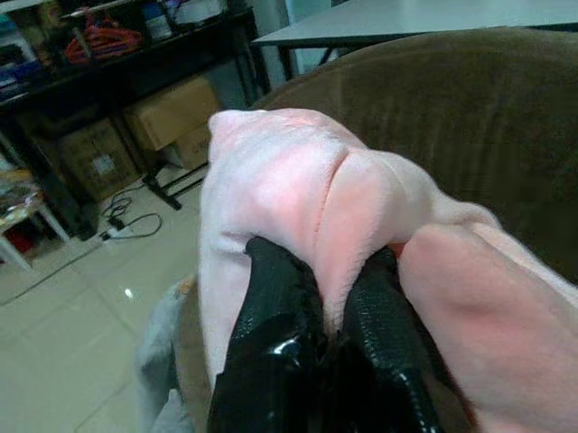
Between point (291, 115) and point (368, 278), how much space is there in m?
0.095

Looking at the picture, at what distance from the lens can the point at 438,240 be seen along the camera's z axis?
0.072m

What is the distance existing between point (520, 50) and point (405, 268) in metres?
0.630

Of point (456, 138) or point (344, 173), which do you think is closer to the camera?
point (344, 173)

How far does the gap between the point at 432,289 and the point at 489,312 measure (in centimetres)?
1.1

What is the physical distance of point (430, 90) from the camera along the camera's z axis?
24.96 inches

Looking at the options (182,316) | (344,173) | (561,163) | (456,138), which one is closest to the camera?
(344,173)

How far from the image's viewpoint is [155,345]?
733mm

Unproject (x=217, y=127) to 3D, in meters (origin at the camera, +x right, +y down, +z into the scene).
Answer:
(-0.039, -0.045, 0.193)

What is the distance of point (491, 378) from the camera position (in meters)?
0.060

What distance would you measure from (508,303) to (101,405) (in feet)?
4.157

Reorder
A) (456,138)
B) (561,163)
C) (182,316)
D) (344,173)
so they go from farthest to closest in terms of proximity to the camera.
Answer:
(182,316) > (456,138) > (561,163) > (344,173)

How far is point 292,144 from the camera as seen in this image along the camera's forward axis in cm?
10.0

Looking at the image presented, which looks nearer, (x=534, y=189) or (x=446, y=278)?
(x=446, y=278)

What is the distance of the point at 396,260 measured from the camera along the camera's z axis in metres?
0.077

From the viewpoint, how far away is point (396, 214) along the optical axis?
74 millimetres

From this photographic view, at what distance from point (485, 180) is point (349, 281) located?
0.589 m

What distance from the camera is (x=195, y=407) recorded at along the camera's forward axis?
586 millimetres

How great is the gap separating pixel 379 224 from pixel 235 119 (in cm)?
13.5

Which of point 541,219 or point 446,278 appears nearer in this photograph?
point 446,278

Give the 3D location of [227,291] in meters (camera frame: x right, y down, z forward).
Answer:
(-0.020, 0.025, 0.115)

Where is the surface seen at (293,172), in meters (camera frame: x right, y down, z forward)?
(0.001, -0.010, 0.089)

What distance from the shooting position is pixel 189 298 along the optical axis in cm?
78.8
